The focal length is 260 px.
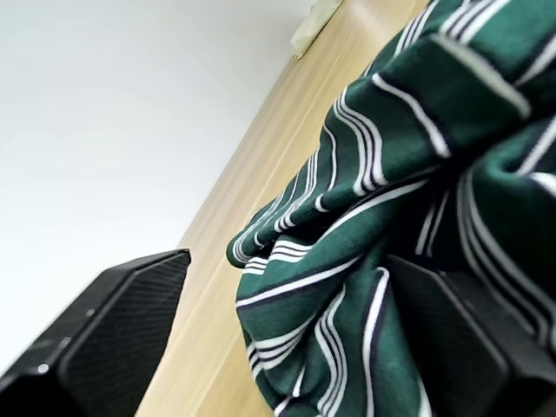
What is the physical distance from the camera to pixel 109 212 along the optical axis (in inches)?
20.09

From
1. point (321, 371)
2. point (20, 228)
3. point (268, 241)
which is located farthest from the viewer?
point (20, 228)

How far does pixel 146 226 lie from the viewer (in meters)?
0.55

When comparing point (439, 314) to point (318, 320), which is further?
point (318, 320)

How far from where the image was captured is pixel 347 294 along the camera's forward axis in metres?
0.08

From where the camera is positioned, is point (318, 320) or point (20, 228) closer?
point (318, 320)

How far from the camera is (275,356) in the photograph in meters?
0.09

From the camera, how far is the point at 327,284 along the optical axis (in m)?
0.08

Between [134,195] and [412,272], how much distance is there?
0.57 m

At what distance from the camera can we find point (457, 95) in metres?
0.07

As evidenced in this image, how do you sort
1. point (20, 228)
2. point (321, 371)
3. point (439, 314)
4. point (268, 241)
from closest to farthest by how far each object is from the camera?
point (439, 314)
point (321, 371)
point (268, 241)
point (20, 228)

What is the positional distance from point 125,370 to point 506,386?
3.07 inches

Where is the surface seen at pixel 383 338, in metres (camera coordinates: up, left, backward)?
(-0.031, -0.028, -0.073)

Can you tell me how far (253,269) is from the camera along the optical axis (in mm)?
108

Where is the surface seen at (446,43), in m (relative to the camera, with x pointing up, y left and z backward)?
(0.046, -0.041, -0.066)

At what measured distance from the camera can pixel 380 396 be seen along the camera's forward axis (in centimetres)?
7.0

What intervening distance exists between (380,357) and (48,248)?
587 mm

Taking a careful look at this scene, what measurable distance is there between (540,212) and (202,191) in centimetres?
61.0

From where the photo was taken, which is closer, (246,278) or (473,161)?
(473,161)

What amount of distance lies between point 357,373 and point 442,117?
0.07m

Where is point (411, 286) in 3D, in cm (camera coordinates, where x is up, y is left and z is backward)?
(-1.7, -3.7, -7.5)

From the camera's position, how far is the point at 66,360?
0.05m
